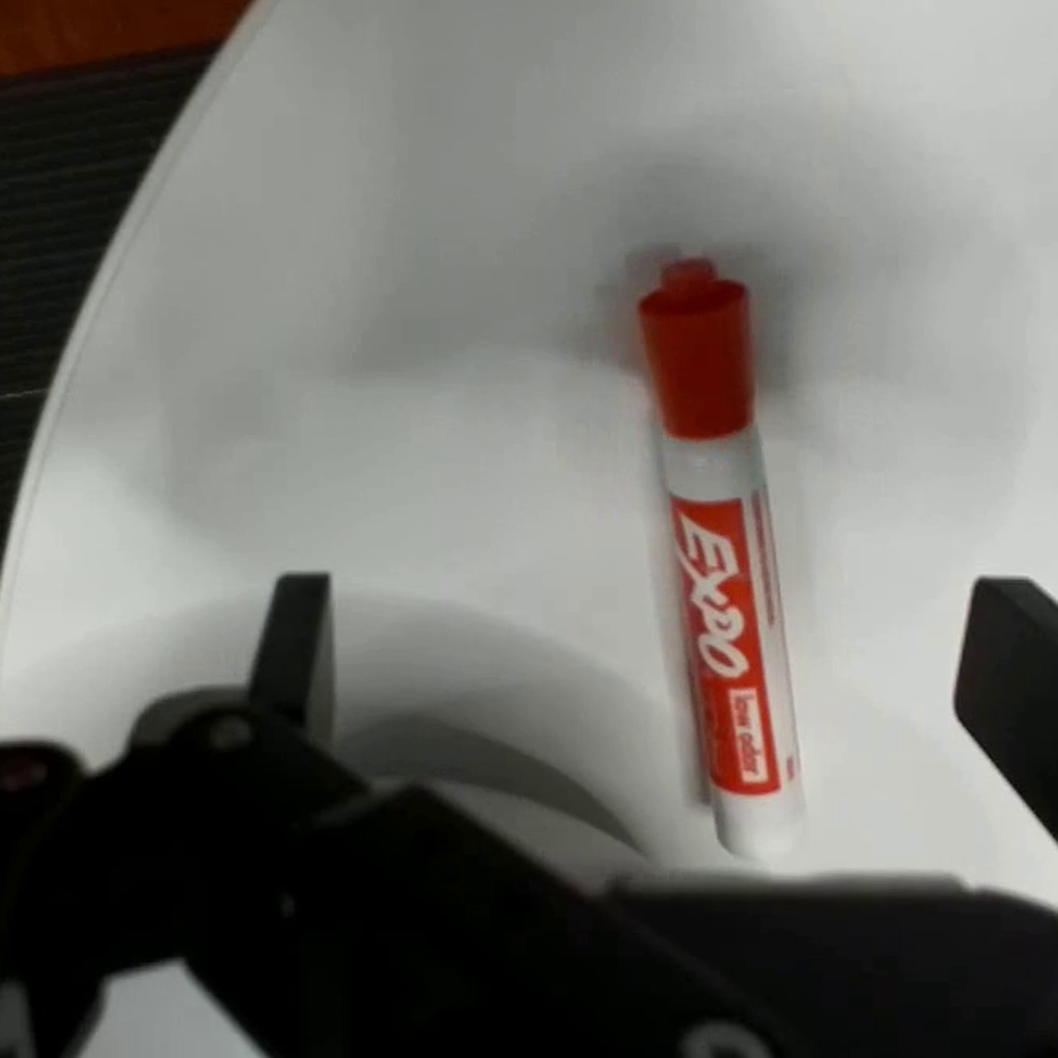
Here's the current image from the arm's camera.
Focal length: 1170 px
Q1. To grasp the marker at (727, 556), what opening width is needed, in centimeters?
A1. 1.7 centimeters wide.

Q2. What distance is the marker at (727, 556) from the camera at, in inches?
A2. Depth: 8.2 inches.

